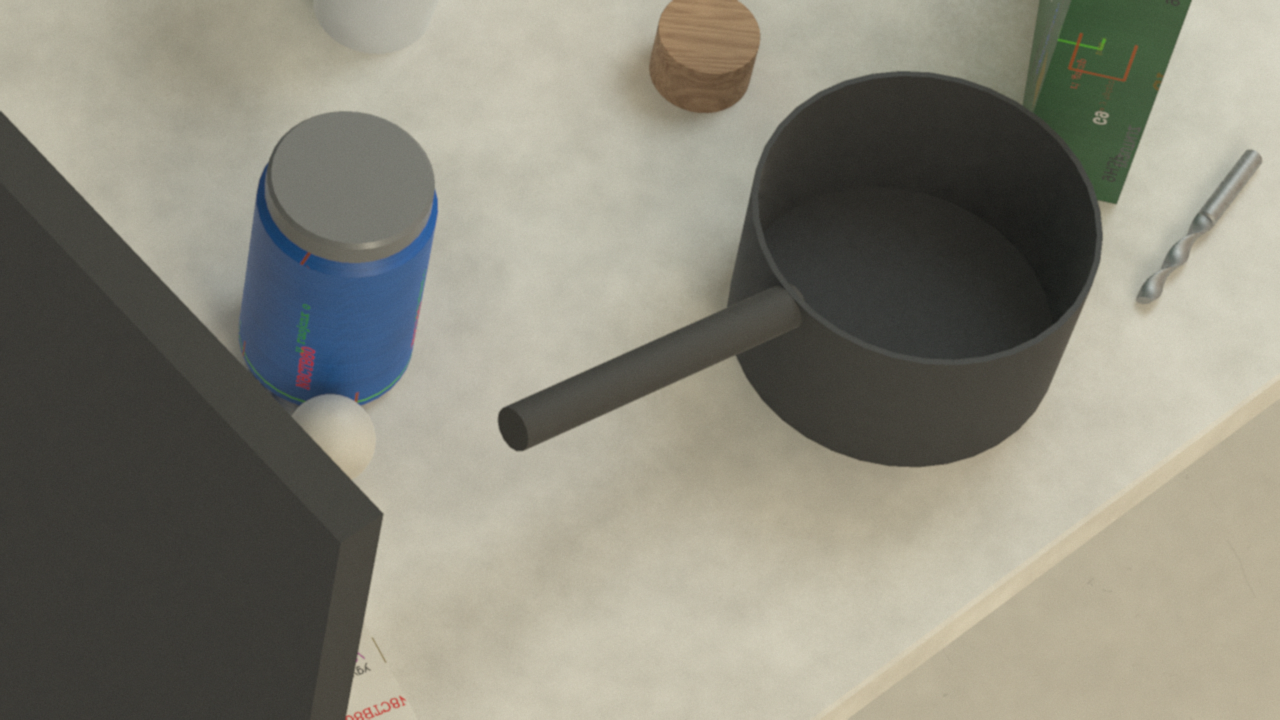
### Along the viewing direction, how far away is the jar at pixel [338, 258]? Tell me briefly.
The z-distance from the camera to the jar at pixel [338, 258] is 2.46m.

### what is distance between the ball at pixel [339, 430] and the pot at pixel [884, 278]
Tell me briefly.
The estimated distance from the pot at pixel [884, 278] to the ball at pixel [339, 430] is 0.30m.

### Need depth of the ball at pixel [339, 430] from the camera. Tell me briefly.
The camera is separated from the ball at pixel [339, 430] by 2.51m.

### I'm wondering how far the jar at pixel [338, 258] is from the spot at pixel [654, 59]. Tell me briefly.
The Euclidean distance from the spot at pixel [654, 59] to the jar at pixel [338, 258] measures 0.29m.

